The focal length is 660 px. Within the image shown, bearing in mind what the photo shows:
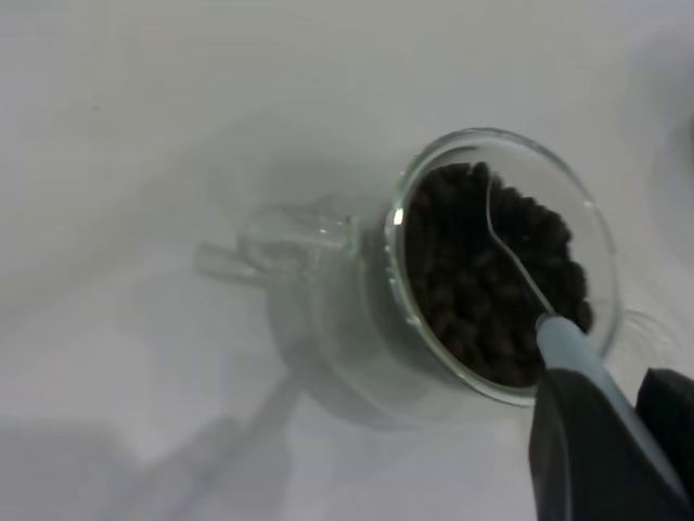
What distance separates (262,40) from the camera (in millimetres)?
290

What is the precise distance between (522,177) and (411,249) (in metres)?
0.06

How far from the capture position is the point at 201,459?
0.24 meters

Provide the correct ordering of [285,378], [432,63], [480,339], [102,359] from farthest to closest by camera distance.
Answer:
[432,63] → [285,378] → [102,359] → [480,339]

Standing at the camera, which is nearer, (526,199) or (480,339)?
(480,339)

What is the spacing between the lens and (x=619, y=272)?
0.34 metres

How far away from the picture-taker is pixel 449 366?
0.19 m

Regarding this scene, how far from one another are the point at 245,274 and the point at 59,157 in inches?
3.09

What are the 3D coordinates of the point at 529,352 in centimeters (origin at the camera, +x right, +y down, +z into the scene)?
(5.5, 2.7, 21.0)

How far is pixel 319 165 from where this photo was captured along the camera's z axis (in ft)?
0.94

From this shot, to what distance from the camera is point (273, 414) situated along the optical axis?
25.0 cm

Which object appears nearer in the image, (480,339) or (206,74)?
(480,339)

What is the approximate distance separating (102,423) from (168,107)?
0.12 meters

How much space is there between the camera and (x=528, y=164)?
231mm

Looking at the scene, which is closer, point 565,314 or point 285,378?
point 565,314

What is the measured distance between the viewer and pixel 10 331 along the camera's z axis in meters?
0.22

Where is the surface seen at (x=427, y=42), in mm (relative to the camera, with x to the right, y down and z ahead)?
(36, -111, 330)

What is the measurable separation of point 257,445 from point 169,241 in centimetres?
8.3

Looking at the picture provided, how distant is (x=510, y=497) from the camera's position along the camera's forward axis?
0.28m

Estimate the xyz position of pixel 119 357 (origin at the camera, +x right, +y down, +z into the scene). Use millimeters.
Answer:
(-82, 31, 233)

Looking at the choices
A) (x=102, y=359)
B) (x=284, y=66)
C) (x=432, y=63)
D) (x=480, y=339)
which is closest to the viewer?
(x=480, y=339)

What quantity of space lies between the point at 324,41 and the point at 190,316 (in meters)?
0.14

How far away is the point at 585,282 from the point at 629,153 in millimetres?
167
